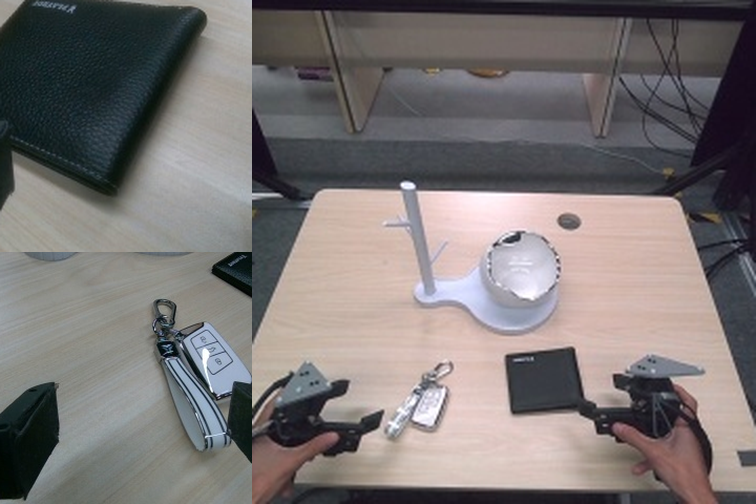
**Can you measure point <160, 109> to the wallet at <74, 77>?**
43 millimetres

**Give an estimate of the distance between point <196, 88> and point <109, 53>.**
45 millimetres

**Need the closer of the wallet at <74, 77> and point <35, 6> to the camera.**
the wallet at <74, 77>

